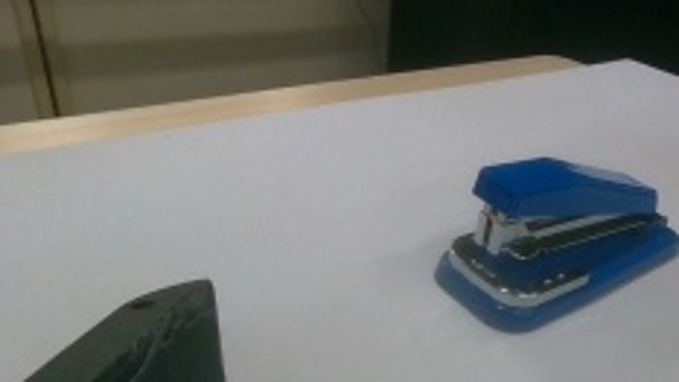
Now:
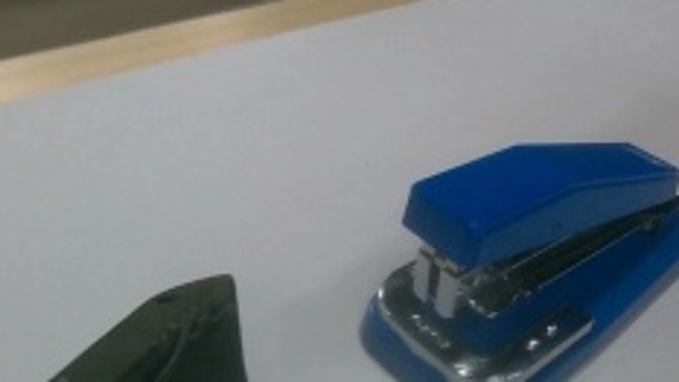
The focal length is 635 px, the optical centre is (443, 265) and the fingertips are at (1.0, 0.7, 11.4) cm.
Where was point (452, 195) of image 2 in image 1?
[502, 175]
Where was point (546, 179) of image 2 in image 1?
[563, 175]
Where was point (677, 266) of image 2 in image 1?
[655, 259]
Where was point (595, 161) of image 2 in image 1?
[599, 174]
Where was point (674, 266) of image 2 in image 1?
[652, 258]
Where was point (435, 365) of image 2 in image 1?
[484, 288]
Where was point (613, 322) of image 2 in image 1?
[605, 282]
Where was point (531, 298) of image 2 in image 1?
[549, 254]
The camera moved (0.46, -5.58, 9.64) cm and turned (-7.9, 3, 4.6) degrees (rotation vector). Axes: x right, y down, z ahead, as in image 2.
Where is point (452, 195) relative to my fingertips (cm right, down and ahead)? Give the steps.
In image 1: (502, 175)
Lens distortion: small
Without the rotation = (502, 175) rotated by (7.9, -3, -4.6) degrees = (459, 81)
Parallax in y = 81 − 195 = -114 px
Pixels from centre = 81 − 265 = -184 px
Depth = (focal length × move down − pixels from centre × move ahead) ÷ parallax = (635 × (-5.58) − (-184) × 9.64) ÷ (-114) = (-3543.3 − (-1773.76)) ÷ (-114) = -1769.54 ÷ (-114) = 15.5 cm
Right of the camera = (x − centre x) × depth ÷ focal length = (452 − 443) × 15.5 ÷ 635 = 0.2 cm
Down from the camera = (y − centre y) × depth ÷ focal length = (195 − 265) × 15.5 ÷ 635 = -1.7 cm
From the fingertips = (right, down, depth) − fingertips = (0.2, -1.7, 15.5) − (1.0, 0.7, 11.4) = (-0.8, -2.4, 4.1) cm
Between the fingers? no
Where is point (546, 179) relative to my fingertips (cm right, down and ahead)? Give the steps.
In image 1: (563, 175)
Lens distortion: small
Without the rotation = (563, 175) rotated by (7.9, -3, -4.6) degrees = (521, 76)
Parallax in y = 76 − 179 = -103 px
Pixels from centre = 76 − 265 = -189 px
Depth = (focal length × move down − pixels from centre × move ahead) ÷ parallax = (635 × (-5.58) − (-189) × 9.64) ÷ (-103) = (-3543.3 − (-1821.96)) ÷ (-103) = -1721.34 ÷ (-103) = 16.7 cm
Right of the camera = (x − centre x) × depth ÷ focal length = (546 − 443) × 16.7 ÷ 635 = 2.7 cm
Down from the camera = (y − centre y) × depth ÷ focal length = (179 − 265) × 16.7 ÷ 635 = -2.3 cm
From the fingertips = (right, down, depth) − fingertips = (2.7, -2.3, 16.7) − (1.0, 0.7, 11.4) = (1.7, -3.0, 5.3) cm
Between the fingers? no
